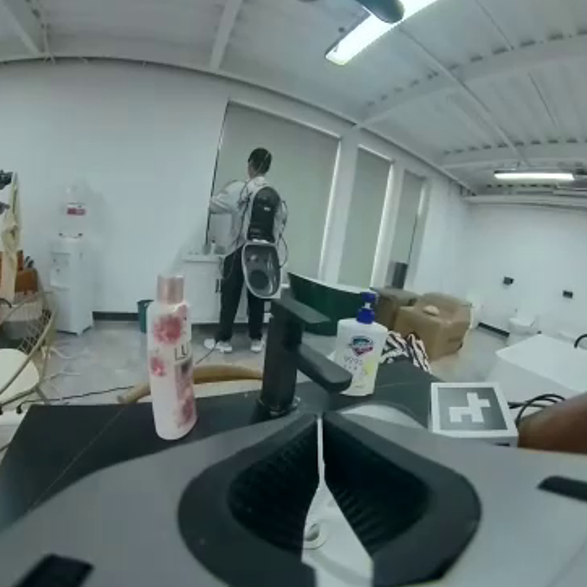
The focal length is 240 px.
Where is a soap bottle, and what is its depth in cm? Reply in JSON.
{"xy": [362, 338], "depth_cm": 41.5}
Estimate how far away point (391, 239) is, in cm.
376.5
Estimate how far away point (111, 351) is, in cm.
164.4
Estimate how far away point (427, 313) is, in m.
2.719
